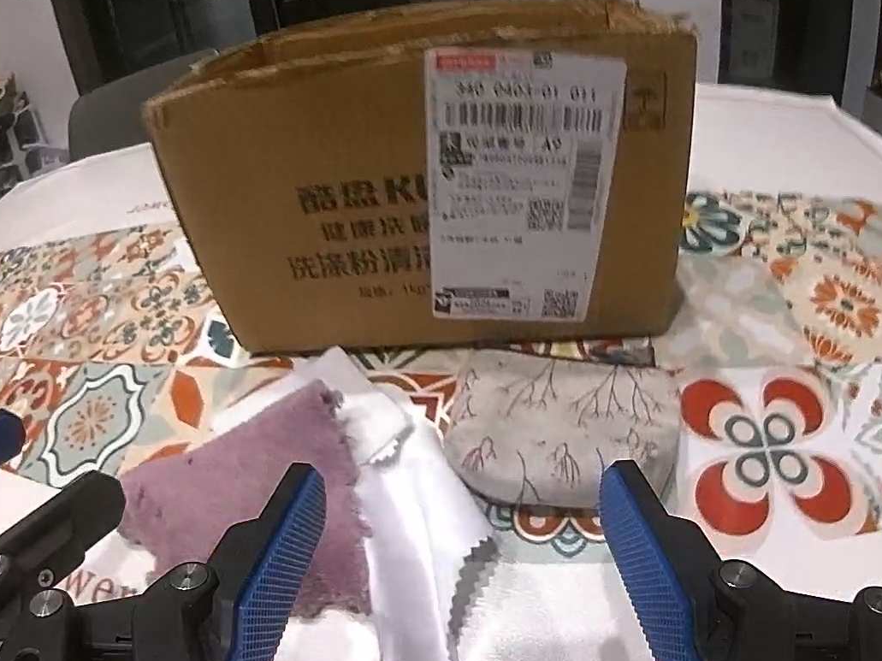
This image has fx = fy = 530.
Question: When grasped by the same hand, would the cardboard box at pixel (289, 149) stick out further from the fingers than the patterned pouch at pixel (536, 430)?
Answer: yes

Question: Holding which one near the lens would let the robot see less of the scene, the cardboard box at pixel (289, 149) or the patterned pouch?
Answer: the cardboard box

